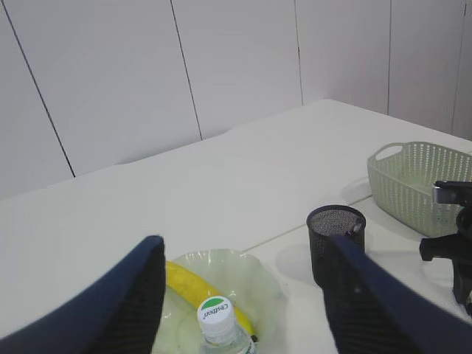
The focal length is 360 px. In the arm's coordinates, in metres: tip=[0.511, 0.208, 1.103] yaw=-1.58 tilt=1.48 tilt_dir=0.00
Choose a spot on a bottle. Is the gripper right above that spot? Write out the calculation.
Bottle: at (223, 335)
Where the gripper would land: below the image
Gap right in the image ≈ -0.037 m
Gap up in the image ≈ 0.122 m
Image right, in the arm's axes = (cos(yaw), sin(yaw)) = (cos(-1.58), sin(-1.58)) = (-0.009, -1.000)
Image up, in the arm's axes = (-sin(yaw), cos(yaw)) = (1.000, -0.009)
Move = gap right · image right + gap up · image up = -0.037 · (-0.009, -1.000) + 0.122 · (1.000, -0.009) = (0.122, 0.036) m
New position = tip + move = (0.511, 0.208) + (0.122, 0.036) = (0.633, 0.244) m
Distance to move = √(0.122² + 0.036²) = 0.127 m
Lined up (within 0.02 m)? 0.127 ≥ 0.02, so no
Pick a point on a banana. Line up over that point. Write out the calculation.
Banana: at (184, 282)
Where the gripper would land: below the image
Gap right in the image ≈ -0.119 m
Gap up in the image ≈ 0.307 m
Image right, in the arm's axes = (cos(yaw), sin(yaw)) = (cos(-1.58), sin(-1.58)) = (-0.009, -1.000)
Image up, in the arm's axes = (-sin(yaw), cos(yaw)) = (1.000, -0.009)
Move = gap right · image right + gap up · image up = -0.119 · (-0.009, -1.000) + 0.307 · (1.000, -0.009) = (0.308, 0.116) m
New position = tip + move = (0.511, 0.208) + (0.308, 0.116) = (0.819, 0.324) m
Distance to move = √(0.308² + 0.116²) = 0.329 m
Lined up already (within 0.02 m)? 0.329 ≥ 0.02, so no
